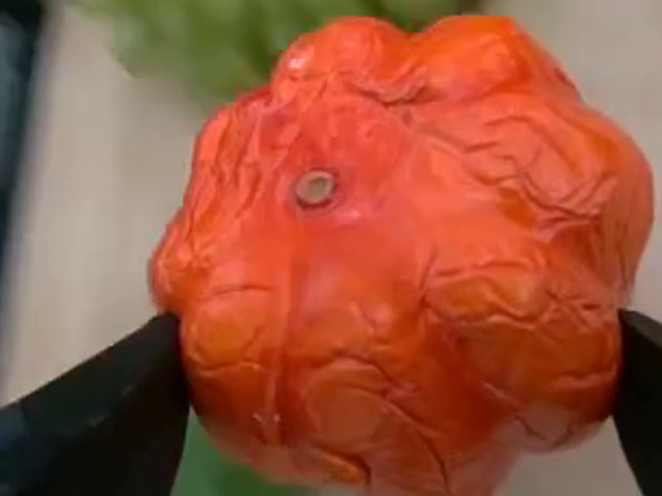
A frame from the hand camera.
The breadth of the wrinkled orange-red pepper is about seven centimetres.
